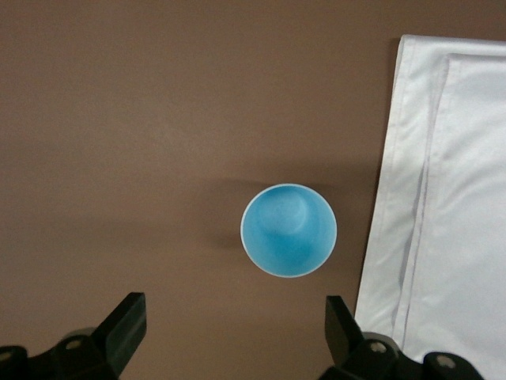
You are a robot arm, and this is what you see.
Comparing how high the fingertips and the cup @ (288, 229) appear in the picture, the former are lower.
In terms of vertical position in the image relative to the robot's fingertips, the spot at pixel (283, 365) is further down.
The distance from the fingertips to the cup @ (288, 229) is 7 in.
